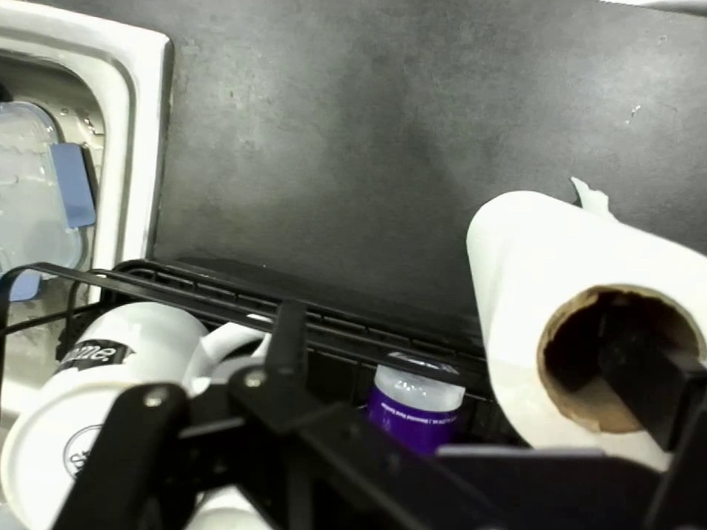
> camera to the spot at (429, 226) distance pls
349 mm.
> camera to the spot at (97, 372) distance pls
231 mm.
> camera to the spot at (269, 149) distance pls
359 mm.
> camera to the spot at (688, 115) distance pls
312 mm.
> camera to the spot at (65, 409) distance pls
226 mm.
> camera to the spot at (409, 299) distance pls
360 mm.
